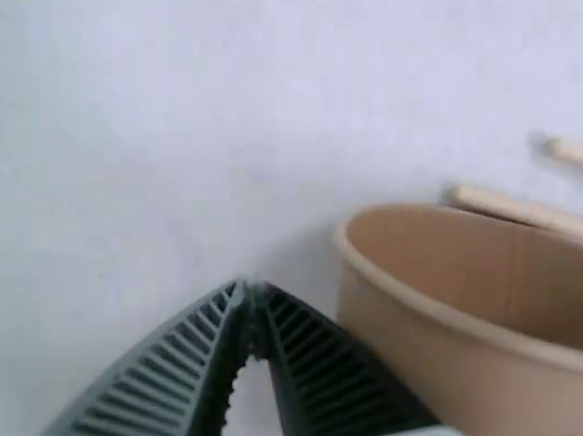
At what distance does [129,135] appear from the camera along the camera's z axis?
151 millimetres

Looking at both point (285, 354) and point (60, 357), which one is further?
point (60, 357)

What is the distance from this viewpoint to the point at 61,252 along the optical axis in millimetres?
159

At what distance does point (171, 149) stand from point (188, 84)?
0.02m

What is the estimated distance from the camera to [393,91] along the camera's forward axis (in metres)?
0.14

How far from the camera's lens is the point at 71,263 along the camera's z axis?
6.28 inches

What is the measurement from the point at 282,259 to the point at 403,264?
0.119ft

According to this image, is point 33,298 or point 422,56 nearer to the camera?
point 422,56

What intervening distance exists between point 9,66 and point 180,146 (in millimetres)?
58

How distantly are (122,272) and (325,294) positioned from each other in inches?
2.53

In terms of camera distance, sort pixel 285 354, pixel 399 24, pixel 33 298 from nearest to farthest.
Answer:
pixel 285 354
pixel 399 24
pixel 33 298

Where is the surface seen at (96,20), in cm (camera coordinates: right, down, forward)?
(-5.8, -5.8, 14.5)

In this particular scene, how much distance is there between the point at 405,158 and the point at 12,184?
0.398 ft

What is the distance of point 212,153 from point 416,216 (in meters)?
0.06

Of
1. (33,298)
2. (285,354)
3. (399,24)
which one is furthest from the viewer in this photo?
(33,298)

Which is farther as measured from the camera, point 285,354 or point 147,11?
point 147,11

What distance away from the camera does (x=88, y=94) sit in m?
0.15

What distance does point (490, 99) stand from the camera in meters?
0.14

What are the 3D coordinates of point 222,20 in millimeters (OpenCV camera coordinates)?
(-20, -57, 142)

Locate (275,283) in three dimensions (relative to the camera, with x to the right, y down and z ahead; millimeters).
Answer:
(-5, 20, 155)

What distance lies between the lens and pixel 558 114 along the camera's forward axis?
0.456ft

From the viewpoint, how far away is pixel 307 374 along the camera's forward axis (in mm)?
98

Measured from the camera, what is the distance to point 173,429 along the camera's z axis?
0.277 feet
